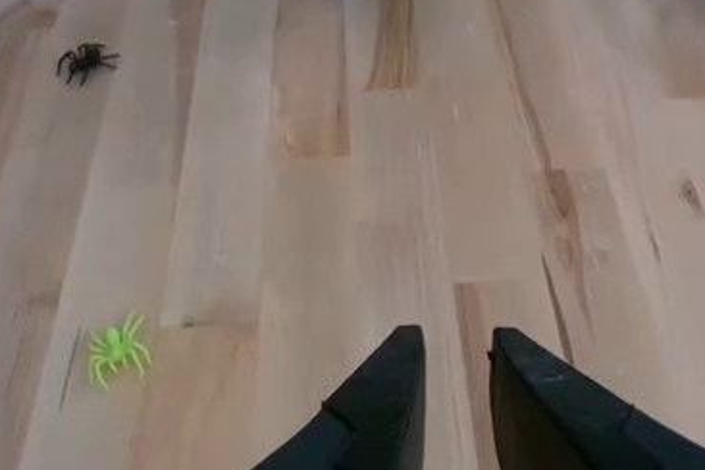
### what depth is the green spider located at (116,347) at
266 mm

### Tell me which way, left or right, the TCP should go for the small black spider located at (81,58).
left

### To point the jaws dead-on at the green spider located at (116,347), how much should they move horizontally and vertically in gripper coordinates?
left: 135 mm, down: 74 mm

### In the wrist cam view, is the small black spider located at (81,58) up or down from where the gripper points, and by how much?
up: 37 mm

